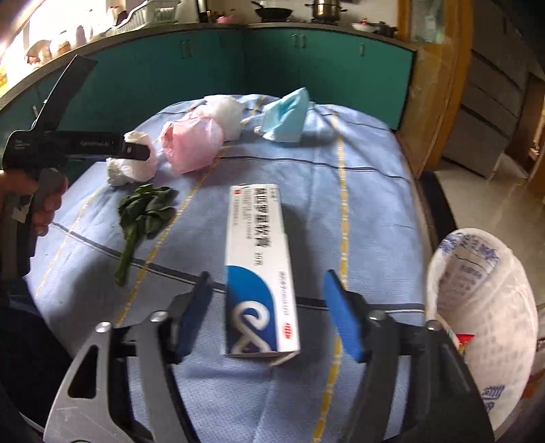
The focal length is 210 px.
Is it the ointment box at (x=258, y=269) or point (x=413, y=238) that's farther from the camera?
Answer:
point (x=413, y=238)
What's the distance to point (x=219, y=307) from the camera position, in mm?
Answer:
136
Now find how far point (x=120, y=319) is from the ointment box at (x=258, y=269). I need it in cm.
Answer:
12.3
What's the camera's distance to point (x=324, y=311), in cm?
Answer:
13.3
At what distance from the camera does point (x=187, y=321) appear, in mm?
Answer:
75
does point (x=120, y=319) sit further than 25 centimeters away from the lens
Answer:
no
